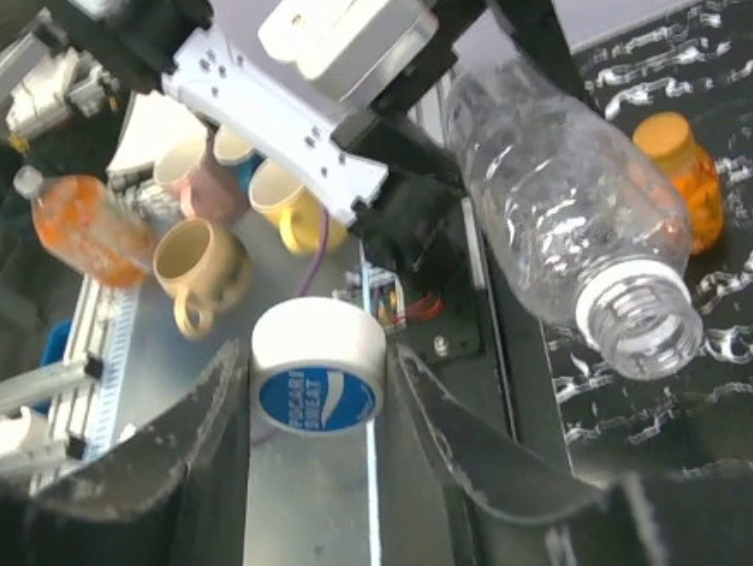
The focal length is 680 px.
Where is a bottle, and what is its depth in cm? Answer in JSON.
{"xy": [581, 219], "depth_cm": 20.9}
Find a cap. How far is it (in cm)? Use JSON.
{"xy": [664, 138], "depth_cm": 48.2}
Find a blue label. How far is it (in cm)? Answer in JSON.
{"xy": [310, 399], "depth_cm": 13.8}
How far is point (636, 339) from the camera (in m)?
0.19
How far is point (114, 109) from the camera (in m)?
1.37
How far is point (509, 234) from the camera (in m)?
0.23
